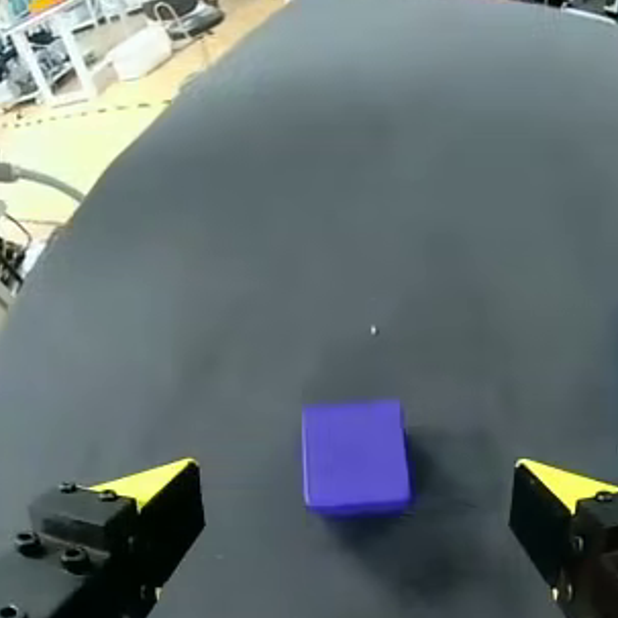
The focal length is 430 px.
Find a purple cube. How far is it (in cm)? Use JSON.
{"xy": [355, 455], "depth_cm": 11.4}
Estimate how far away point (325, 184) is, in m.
0.22
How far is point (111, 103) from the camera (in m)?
2.01
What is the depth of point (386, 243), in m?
0.20
